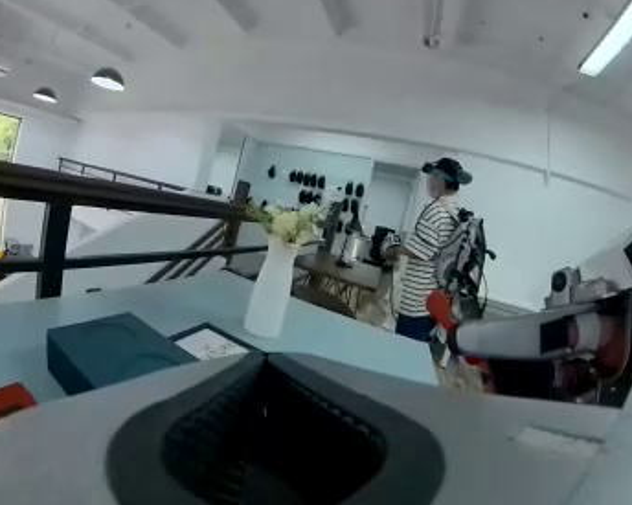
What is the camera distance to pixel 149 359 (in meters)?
0.324

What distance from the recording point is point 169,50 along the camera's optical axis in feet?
12.632

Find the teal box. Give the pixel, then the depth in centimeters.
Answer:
[116, 347], 31.3 centimeters

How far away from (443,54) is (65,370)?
13.885 feet

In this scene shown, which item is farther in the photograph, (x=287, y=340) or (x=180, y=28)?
(x=180, y=28)

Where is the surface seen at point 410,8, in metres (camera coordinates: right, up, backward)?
(1.240, 2.742, -2.508)

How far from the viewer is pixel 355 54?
3241 mm

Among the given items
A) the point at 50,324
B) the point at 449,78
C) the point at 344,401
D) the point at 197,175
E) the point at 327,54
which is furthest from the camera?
the point at 197,175

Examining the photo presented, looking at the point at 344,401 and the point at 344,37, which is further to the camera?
the point at 344,37

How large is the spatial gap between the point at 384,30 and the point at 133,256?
402.0cm

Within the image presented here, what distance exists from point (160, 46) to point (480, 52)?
16.911ft

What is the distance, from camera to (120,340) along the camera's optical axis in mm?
331

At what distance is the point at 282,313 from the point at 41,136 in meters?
7.290

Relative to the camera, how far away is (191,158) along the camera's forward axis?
4060mm

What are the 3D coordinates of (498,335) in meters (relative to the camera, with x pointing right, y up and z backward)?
(0.123, -0.056, -0.176)

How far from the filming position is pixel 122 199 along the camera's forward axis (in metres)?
0.639

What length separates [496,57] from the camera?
2.702 metres

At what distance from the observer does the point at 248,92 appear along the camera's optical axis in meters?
3.645
